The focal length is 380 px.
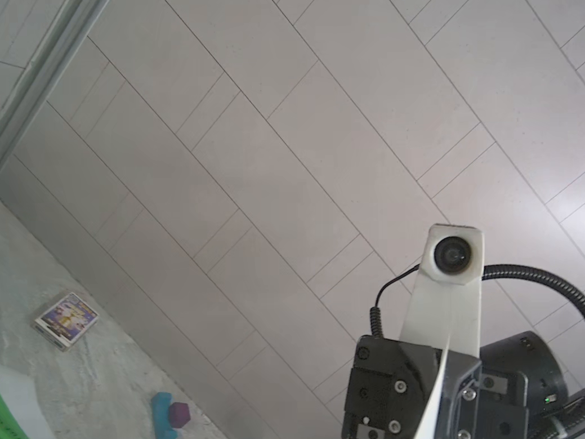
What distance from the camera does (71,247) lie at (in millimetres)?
721

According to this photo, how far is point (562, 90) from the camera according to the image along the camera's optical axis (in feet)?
1.834

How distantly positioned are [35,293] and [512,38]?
0.800m

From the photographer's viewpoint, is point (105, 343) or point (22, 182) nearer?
point (105, 343)

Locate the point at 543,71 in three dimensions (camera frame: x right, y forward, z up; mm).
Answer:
(359, 560, 193)

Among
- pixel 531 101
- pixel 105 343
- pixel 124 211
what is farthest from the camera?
pixel 124 211

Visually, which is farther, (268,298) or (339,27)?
(268,298)

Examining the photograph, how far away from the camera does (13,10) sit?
0.565 metres

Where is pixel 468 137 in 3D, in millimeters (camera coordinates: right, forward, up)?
(269, 588, 112)

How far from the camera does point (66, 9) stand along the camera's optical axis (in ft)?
2.053

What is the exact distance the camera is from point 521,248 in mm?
597

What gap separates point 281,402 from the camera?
0.708 metres

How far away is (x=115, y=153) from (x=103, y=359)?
330 mm

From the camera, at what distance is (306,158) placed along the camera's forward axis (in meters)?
0.631

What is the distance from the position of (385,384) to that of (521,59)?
1.729ft

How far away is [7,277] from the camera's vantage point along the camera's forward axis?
584 millimetres

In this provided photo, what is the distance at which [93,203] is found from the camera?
70.0 centimetres

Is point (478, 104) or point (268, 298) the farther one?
point (268, 298)

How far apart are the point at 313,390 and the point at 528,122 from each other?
0.553 metres

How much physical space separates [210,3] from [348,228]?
0.388 metres

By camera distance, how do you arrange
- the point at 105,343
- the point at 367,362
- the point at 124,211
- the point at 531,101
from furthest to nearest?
1. the point at 124,211
2. the point at 105,343
3. the point at 531,101
4. the point at 367,362

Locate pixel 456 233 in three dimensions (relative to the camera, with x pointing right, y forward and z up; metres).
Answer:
(0.112, 0.254, -0.010)

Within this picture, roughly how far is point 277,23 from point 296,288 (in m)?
0.397
